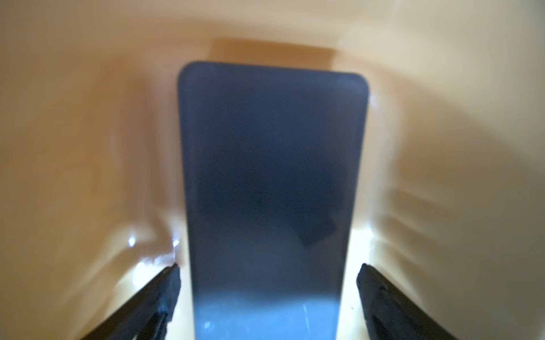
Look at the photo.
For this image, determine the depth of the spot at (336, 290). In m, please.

Its depth is about 0.115 m.

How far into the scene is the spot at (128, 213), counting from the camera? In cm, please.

Looks like 9.5 cm.

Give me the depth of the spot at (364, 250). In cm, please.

Estimated at 12.0 cm.

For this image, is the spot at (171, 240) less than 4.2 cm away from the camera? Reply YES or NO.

NO.

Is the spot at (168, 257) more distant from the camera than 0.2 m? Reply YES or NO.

NO.

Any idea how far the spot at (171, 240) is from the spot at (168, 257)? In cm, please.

About 1.0 cm, straight-line.

